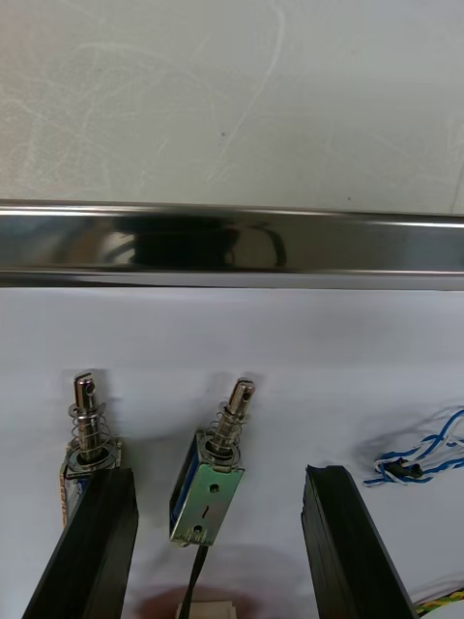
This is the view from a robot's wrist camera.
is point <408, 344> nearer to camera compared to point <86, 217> Nope.
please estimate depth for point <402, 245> About 7.9 cm.
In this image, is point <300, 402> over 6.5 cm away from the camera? Yep.
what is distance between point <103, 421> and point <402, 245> About 8.9 cm.
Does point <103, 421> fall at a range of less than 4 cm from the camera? Nope.
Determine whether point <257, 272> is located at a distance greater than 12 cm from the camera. Nope.
